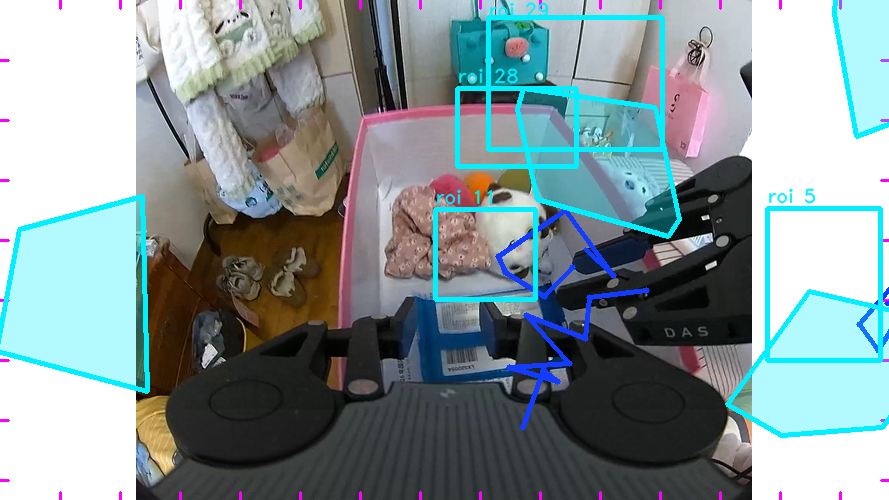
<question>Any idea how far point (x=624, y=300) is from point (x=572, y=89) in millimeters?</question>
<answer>1196</answer>
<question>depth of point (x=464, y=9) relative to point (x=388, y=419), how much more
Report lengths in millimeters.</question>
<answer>674</answer>
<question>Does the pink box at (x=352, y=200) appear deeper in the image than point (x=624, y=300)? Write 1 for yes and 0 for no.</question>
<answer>1</answer>
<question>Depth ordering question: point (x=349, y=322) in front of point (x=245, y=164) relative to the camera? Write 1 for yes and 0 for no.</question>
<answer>1</answer>
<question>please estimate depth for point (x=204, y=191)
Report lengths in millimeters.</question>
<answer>862</answer>
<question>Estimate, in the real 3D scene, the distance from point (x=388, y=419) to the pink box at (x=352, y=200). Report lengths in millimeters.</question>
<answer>169</answer>
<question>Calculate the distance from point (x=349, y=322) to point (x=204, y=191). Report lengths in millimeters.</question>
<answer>1206</answer>
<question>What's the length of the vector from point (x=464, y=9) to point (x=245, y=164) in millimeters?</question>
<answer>828</answer>
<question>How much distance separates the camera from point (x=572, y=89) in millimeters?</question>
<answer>1010</answer>
